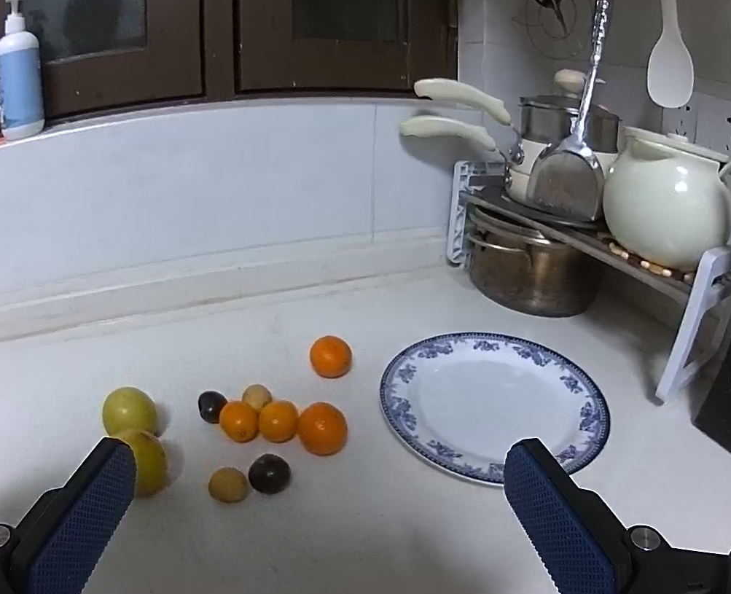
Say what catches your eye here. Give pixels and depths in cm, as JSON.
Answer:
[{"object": "plate", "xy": [584, 390], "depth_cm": 39.6}]

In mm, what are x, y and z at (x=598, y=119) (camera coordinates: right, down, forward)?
(288, -214, 465)

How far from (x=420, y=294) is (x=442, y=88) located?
27.1 cm

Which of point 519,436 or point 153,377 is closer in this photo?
point 519,436

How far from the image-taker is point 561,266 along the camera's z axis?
0.527 metres

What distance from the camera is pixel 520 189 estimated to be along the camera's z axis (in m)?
0.535

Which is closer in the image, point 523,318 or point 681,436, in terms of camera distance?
point 681,436

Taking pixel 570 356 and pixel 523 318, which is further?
pixel 523 318

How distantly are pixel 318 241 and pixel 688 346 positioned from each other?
468 millimetres

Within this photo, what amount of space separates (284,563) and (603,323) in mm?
500

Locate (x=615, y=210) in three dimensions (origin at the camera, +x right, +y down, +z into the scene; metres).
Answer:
(0.260, -0.090, 0.408)

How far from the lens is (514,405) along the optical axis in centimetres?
39.2

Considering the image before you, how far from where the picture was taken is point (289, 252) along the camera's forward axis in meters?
0.586

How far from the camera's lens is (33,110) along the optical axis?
38.4 cm

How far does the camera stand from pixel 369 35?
1.887 ft

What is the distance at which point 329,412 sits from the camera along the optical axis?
33.1 centimetres

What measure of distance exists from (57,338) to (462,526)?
0.490 meters

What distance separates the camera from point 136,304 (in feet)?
1.668
